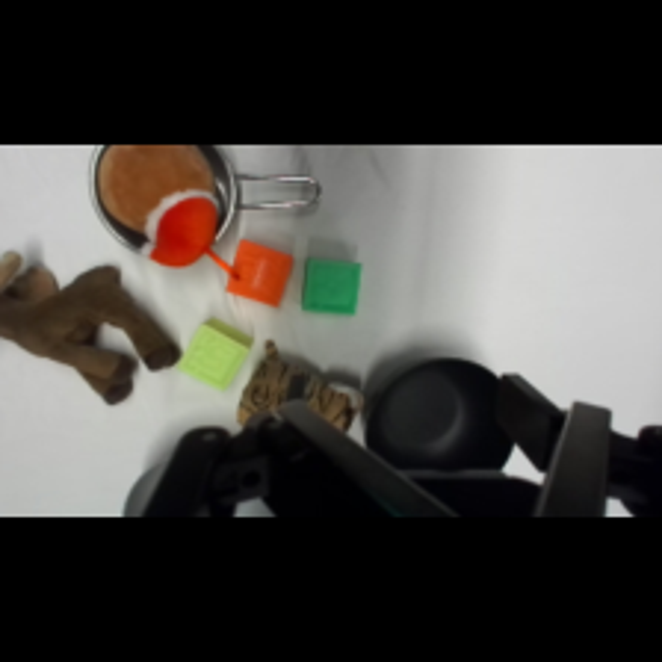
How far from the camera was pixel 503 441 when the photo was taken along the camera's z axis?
44.6 centimetres

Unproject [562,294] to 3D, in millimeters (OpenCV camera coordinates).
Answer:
(289, -52, 447)

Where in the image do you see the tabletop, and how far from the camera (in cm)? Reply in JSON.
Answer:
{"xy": [503, 252], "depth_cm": 43.0}

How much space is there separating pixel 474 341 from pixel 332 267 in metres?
0.206

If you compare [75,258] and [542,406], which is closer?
[542,406]

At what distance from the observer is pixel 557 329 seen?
0.456 metres

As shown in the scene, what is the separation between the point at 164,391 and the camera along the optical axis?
0.420 m

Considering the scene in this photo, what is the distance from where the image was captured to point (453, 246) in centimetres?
42.3

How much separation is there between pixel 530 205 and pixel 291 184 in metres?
0.281

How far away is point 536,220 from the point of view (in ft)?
1.400

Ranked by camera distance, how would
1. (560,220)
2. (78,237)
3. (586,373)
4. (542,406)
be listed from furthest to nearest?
1. (586,373)
2. (560,220)
3. (78,237)
4. (542,406)

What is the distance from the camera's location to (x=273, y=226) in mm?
398

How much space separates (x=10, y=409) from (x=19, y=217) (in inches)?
8.43

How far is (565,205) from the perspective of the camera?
427mm

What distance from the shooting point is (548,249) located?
0.435 meters

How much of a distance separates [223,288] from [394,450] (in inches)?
11.49

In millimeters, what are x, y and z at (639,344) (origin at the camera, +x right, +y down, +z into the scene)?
(406, 12, 471)

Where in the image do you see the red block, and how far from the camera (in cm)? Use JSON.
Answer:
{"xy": [261, 273], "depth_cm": 35.9}

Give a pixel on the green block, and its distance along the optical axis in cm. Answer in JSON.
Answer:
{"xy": [332, 285], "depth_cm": 38.2}

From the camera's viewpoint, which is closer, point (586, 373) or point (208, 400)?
point (208, 400)
